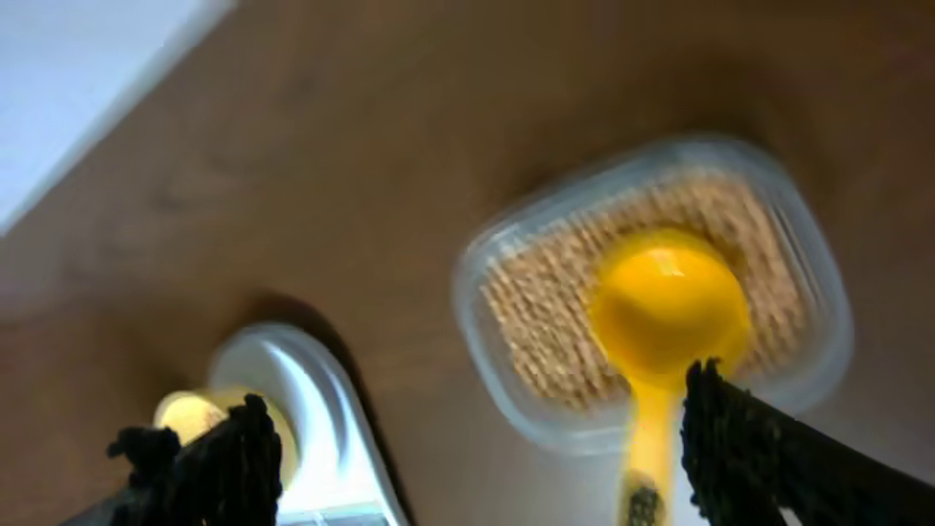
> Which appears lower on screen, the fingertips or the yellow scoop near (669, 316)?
The fingertips are lower in the photo.
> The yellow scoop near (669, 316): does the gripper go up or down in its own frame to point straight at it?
It's down in the gripper's frame.
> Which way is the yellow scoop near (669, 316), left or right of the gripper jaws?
right
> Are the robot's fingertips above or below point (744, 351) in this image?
The robot's fingertips appear below point (744, 351) in the image.
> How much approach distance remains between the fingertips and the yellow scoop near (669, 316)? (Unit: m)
About 0.117 metres along the axis.
